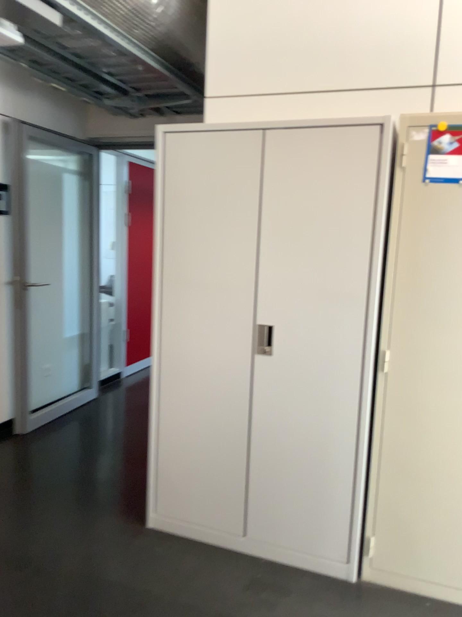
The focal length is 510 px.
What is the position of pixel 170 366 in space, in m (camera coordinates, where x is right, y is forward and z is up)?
(-0.28, 2.35, -0.27)

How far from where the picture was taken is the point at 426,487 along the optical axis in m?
2.04

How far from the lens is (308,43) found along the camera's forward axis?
8.11ft

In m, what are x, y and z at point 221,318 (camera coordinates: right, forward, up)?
(-0.05, 2.24, -0.05)

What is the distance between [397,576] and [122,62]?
9.14 ft

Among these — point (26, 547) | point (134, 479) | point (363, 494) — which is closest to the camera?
point (363, 494)

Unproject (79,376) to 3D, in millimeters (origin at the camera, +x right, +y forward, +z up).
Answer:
(-1304, 4367, -591)

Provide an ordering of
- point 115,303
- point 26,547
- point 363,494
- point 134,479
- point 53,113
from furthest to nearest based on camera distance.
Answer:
point 115,303
point 53,113
point 134,479
point 26,547
point 363,494

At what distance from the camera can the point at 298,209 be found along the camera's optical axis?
6.78 ft

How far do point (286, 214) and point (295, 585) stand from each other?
1.53 meters

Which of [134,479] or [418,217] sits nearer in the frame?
[418,217]

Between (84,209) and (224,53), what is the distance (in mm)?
2056

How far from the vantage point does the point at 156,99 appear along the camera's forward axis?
3.36 metres

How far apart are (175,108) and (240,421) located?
7.55 feet

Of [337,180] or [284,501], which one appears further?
[284,501]

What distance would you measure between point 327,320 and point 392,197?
54 cm

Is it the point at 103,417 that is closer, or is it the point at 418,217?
the point at 418,217

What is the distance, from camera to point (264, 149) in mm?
2090

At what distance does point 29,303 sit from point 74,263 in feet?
2.28

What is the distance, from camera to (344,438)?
6.90ft

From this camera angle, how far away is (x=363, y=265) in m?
2.00

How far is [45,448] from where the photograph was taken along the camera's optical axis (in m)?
3.32

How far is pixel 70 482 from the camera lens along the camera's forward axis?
113 inches
